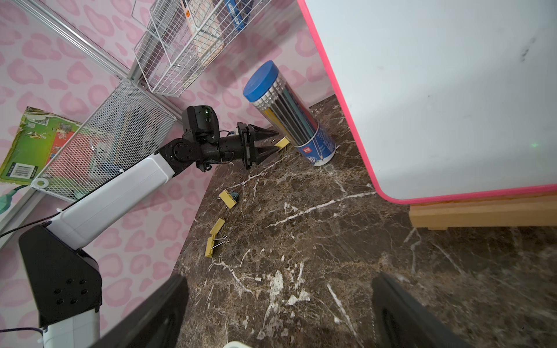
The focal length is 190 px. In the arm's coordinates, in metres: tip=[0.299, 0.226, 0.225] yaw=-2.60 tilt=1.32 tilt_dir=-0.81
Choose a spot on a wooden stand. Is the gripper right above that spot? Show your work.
Wooden stand: at (482, 215)
Where the gripper would land: (408, 337)
Offset right in the picture ≈ 0.107 m
Offset up in the picture ≈ 0.067 m
Picture right, in the arm's axes = (cos(yaw), sin(yaw)) = (cos(-2.60), sin(-2.60)) = (-0.857, -0.516)
Picture up, in the arm's axes = (-sin(yaw), cos(yaw)) = (0.516, -0.857)
Move = offset right * picture right + offset up * picture up = 0.107 * (-0.857, -0.516) + 0.067 * (0.516, -0.857) = (-0.057, -0.113) m
Goal = tip + move = (0.299, 0.226) + (-0.057, -0.113) = (0.242, 0.113) m
Distance to move = sqrt((-0.057)^2 + (-0.113)^2) = 0.127 m
Lined up (within 0.02 m)? 0.127 >= 0.02, so no
